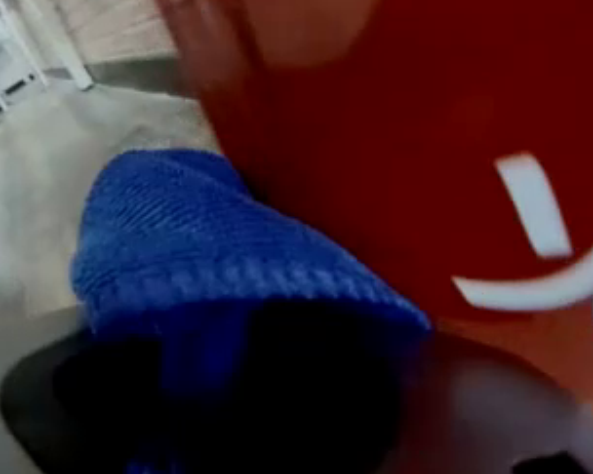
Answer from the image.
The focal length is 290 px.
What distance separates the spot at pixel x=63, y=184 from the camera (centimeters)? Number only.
40.6
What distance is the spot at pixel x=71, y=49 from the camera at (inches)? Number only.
29.7
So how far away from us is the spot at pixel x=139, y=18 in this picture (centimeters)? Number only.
39.9
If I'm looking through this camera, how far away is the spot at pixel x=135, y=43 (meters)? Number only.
0.479
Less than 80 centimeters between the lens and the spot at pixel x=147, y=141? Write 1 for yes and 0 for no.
1
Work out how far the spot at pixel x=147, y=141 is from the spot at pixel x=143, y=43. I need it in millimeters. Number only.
253
